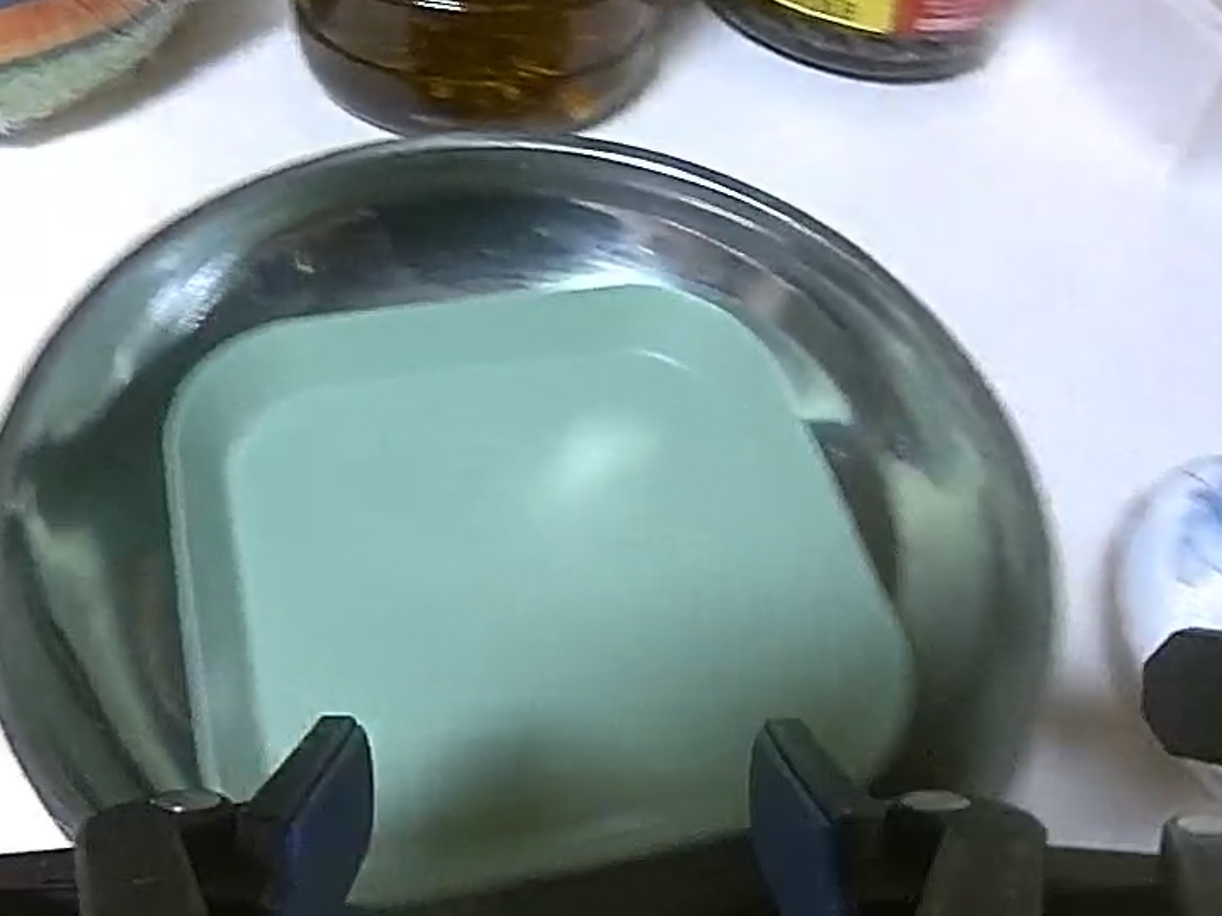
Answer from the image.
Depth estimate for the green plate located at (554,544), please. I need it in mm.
About 272 mm.

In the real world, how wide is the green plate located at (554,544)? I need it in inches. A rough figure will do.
About 6 in.

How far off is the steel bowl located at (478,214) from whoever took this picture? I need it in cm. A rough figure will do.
About 30 cm.

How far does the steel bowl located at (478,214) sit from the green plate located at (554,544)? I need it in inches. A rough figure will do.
About 3 in.

